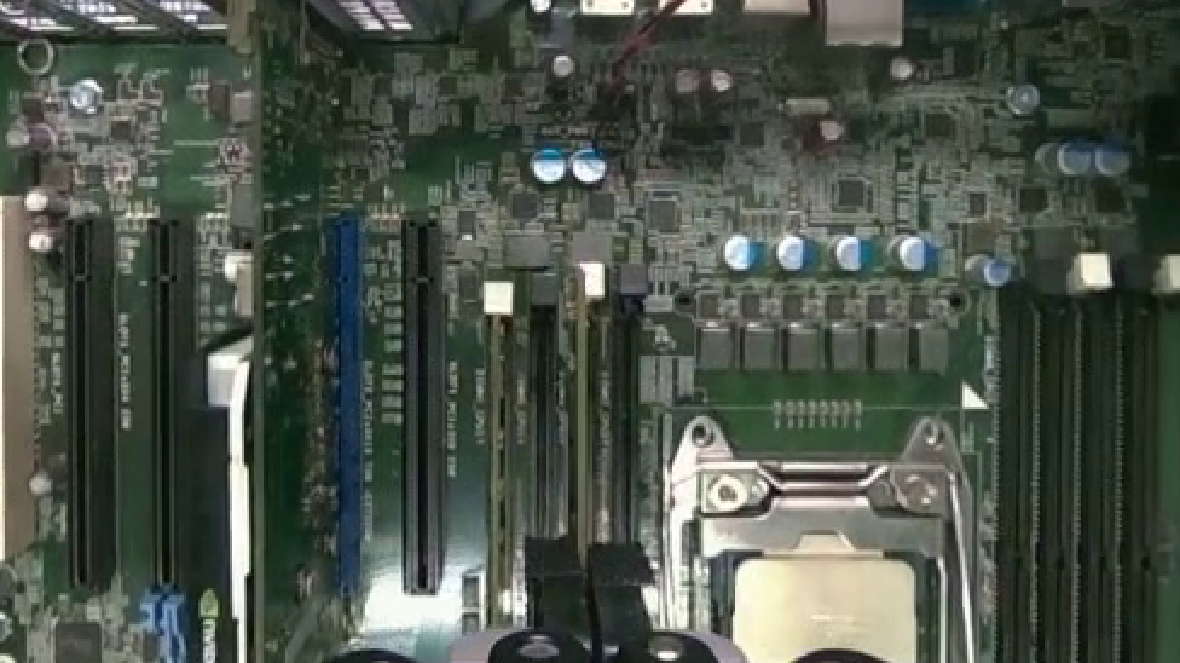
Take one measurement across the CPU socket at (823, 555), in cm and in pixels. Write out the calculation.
Real span ≈ 7.5 cm
Endpoints: (663, 555), (975, 555)
Apparent span = 975 − 663 = 312 px
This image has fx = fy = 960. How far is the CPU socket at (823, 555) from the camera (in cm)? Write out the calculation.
Distance from the camera = focal length × real span / apparent span = 960 × 7.5 / 312 = 23.1 cm
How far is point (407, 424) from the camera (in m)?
0.23
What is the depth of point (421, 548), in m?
0.23
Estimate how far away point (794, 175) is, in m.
0.23
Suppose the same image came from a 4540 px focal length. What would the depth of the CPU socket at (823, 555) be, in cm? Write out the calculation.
Distance from the camera = focal length × real span / apparent span = 4540 × 7.5 / 312 = 109.1 cm
